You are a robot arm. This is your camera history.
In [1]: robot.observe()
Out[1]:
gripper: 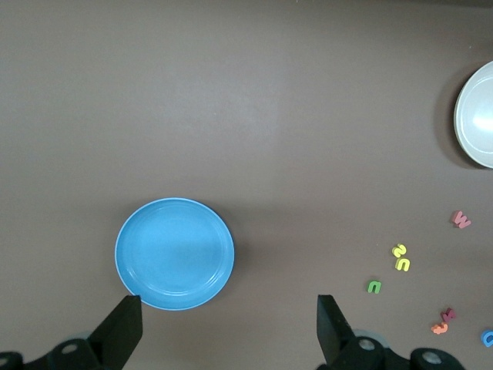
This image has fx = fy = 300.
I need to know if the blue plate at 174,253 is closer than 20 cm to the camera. Nope
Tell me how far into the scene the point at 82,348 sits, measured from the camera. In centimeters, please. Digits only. 10.4
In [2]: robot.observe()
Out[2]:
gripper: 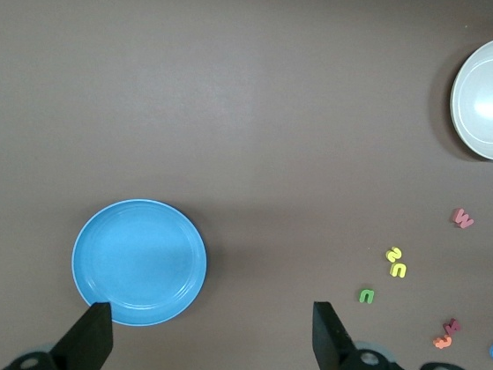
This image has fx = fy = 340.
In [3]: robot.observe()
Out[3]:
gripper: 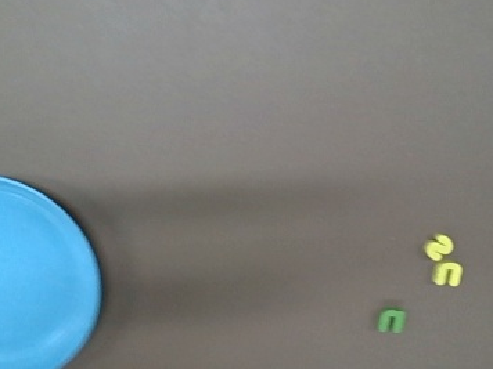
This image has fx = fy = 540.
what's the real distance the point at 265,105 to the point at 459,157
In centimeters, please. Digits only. 18.7
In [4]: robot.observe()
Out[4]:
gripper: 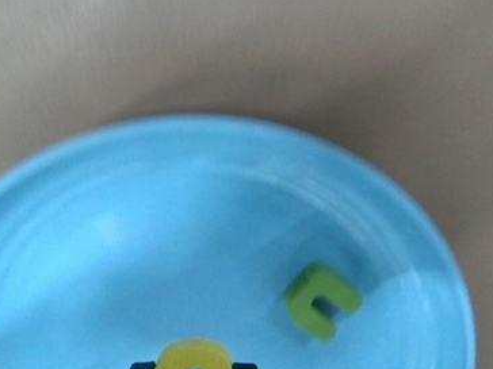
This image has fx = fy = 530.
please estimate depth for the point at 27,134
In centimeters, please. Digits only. 17.4
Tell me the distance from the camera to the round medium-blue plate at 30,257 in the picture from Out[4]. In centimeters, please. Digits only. 18.1
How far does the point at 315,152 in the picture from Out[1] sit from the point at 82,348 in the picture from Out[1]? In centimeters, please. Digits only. 47.7
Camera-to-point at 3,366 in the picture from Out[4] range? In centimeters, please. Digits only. 19.2
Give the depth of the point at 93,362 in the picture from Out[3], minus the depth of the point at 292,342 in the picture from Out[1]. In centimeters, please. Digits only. -7.5
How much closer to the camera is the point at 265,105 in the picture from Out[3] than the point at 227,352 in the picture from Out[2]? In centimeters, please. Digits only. 9.5
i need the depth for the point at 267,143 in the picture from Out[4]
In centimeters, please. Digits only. 16.4
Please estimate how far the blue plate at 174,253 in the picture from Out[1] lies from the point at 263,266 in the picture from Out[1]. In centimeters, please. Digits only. 16.0
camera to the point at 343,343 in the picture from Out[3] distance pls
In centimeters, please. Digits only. 52.6
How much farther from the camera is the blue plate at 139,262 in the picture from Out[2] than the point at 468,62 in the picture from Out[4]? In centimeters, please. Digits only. 34.7
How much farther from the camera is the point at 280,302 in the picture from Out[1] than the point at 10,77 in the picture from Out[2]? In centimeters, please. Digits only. 8.7
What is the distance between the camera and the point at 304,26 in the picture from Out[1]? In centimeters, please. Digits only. 50.1
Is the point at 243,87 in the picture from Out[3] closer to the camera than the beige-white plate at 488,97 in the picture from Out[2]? Yep
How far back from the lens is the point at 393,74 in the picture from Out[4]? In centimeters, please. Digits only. 18.1
